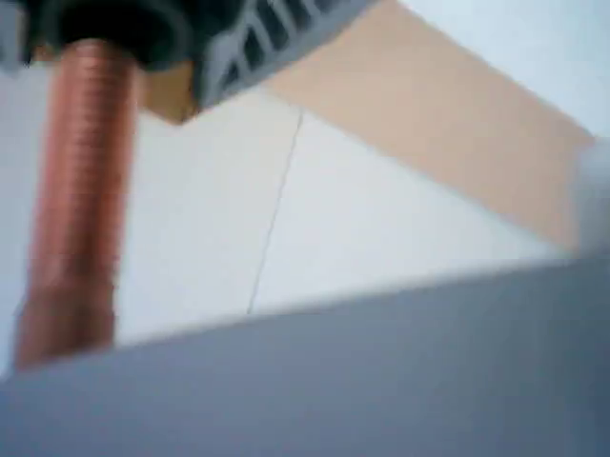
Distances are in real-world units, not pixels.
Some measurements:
[INFO] straight-line distance the spot at pixel (133, 205) to the spot at pixel (313, 22): 36.2 cm
[INFO] the spot at pixel (133, 205) depth: 39.5 cm
[INFO] the spot at pixel (313, 22) distance from viewpoint: 6.8 cm
